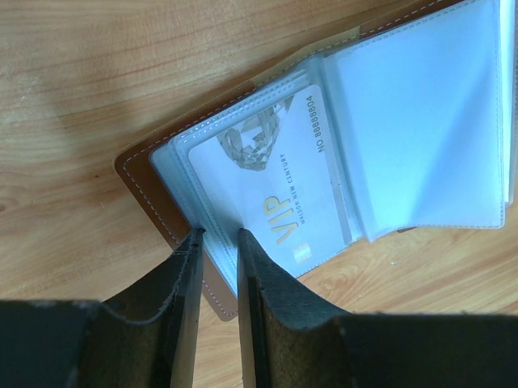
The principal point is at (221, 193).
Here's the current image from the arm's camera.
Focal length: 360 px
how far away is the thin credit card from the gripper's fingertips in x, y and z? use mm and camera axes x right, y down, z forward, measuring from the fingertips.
[16, -29, -13]
